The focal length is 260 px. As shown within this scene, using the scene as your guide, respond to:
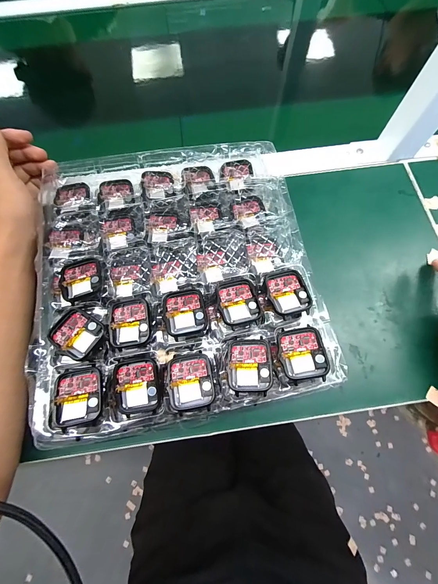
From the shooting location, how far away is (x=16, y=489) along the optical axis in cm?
75.2

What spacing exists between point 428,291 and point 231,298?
24.3cm

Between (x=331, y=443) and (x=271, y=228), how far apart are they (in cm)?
90.3

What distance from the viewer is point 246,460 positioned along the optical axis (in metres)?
0.468

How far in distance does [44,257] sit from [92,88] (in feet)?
2.946

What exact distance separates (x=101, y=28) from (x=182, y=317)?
1089mm

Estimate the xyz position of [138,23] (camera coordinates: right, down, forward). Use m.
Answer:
(-0.266, -0.885, 0.863)

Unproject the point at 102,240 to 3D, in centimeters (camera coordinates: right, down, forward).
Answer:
(-12.4, -5.4, 27.8)

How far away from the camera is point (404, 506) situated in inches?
32.93

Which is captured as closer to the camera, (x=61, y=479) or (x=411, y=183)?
(x=411, y=183)

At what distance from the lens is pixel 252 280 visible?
25.4 cm

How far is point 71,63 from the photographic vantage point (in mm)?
790

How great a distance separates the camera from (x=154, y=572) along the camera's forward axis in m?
0.342

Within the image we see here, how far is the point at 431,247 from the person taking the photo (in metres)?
0.323

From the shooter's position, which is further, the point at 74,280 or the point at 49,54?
the point at 49,54

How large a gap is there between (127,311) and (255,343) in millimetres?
123

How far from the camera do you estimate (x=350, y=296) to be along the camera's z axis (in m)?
0.306

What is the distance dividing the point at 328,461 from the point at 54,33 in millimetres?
1529

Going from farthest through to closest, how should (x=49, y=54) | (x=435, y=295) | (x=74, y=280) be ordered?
(x=49, y=54) → (x=435, y=295) → (x=74, y=280)

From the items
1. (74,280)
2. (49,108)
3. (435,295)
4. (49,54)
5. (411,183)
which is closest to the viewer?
(74,280)

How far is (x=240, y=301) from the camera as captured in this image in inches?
9.73

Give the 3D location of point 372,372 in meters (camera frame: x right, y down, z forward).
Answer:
(0.163, 0.085, 0.278)

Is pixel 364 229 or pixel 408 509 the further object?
pixel 408 509
